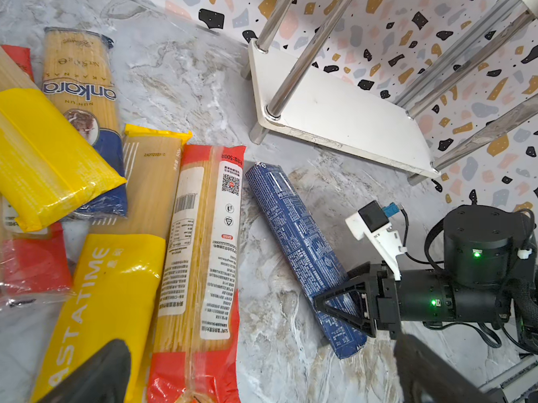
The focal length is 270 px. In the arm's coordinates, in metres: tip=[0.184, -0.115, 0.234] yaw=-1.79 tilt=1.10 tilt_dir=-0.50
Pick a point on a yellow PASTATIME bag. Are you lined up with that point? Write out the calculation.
Yellow PASTATIME bag: pixel (118, 271)
Where the gripper would land if lowered straight down: (158, 374)
Gap right in the image ~ -0.051 m
Gap up in the image ~ 0.079 m
Image right, in the arm's axes = (cos(yaw), sin(yaw)) = (cos(-1.79), sin(-1.79)) = (-0.217, -0.976)
Image up, in the arm's axes = (-sin(yaw), cos(yaw)) = (0.976, -0.217)
Move = gap right * image right + gap up * image up = -0.051 * (-0.217, -0.976) + 0.079 * (0.976, -0.217) = (0.088, 0.033) m
New position = tip + move = (0.184, -0.115) + (0.088, 0.033) = (0.272, -0.082) m
Distance to move = sqrt(0.088**2 + 0.033**2) = 0.094 m
Lined up (within 0.02 m)? 0.094 >= 0.02, so no
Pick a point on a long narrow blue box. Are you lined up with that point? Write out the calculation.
Long narrow blue box: pixel (310, 254)
Where the gripper would land if lowered straight down: (158, 374)
Gap right in the image ~ 0.169 m
Gap up in the image ~ 0.129 m
Image right, in the arm's axes = (cos(yaw), sin(yaw)) = (cos(-1.79), sin(-1.79)) = (-0.217, -0.976)
Image up, in the arm's axes = (-sin(yaw), cos(yaw)) = (0.976, -0.217)
Move = gap right * image right + gap up * image up = 0.169 * (-0.217, -0.976) + 0.129 * (0.976, -0.217) = (0.089, -0.193) m
New position = tip + move = (0.184, -0.115) + (0.089, -0.193) = (0.273, -0.308) m
Distance to move = sqrt(0.089**2 + (-0.193)**2) = 0.213 m
Lined up (within 0.02 m)? 0.213 >= 0.02, so no
